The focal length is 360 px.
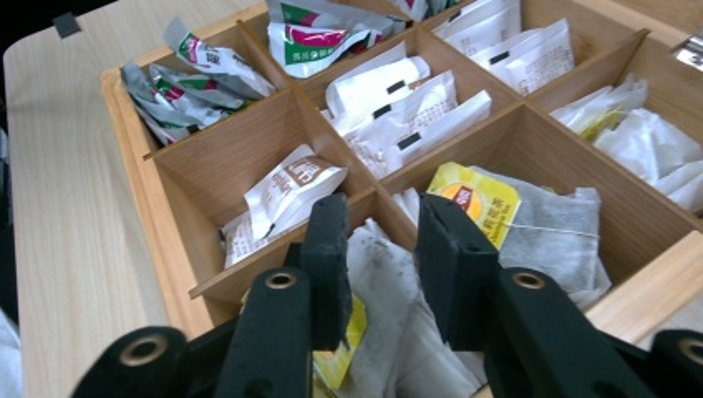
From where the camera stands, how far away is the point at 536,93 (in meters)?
0.142

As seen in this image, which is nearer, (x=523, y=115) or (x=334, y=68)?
(x=523, y=115)

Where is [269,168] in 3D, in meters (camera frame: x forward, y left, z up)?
(0.191, 0.043, 0.016)

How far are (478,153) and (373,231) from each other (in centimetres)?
5.8

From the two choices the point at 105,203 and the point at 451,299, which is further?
the point at 105,203

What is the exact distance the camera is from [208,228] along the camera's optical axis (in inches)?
7.14

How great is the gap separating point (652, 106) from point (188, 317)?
0.210m

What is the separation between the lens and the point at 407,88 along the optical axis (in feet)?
0.570

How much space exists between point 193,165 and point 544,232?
0.148 m

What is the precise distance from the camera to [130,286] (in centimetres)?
20.4

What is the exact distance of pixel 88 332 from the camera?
191mm

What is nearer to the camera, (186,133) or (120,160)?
(186,133)

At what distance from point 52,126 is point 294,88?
25.3cm

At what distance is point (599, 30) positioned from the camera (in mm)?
168

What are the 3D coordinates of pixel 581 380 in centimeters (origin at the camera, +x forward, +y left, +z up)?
(4.6, -2.9, -2.3)

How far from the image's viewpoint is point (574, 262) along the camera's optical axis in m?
0.122

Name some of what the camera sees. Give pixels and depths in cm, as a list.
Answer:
- white tea bag [390, 291]: 10.5 cm
- yellow-tagged bag [471, 194]: 13.4 cm

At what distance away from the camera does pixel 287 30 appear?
0.197 m
